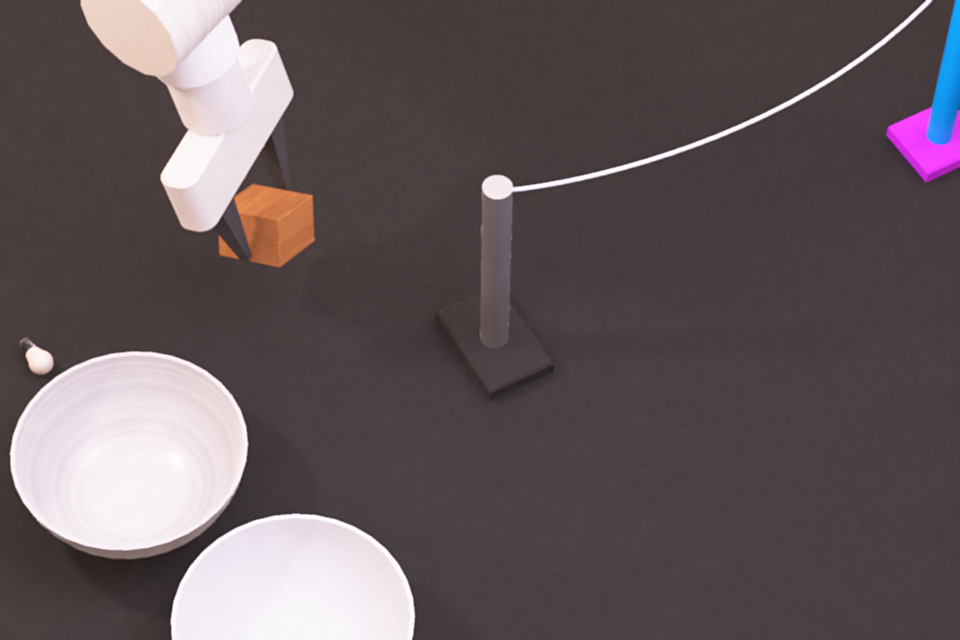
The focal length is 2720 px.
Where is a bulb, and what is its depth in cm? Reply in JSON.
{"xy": [36, 357], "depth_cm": 220.5}
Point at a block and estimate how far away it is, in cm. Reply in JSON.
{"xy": [273, 224], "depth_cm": 215.2}
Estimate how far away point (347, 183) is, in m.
2.338
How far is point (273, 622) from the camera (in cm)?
208.1
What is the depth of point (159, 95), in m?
2.394
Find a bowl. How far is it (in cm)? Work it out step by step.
Location: (129, 454)
Edges: (11, 455), (245, 455)
Size in pixels = 245 - 11 = 234 px
True size ≈ 18.0 cm
Depth = focal length × true size / size in pixels = 2720 × 18.0 / 234 = 209.2 cm
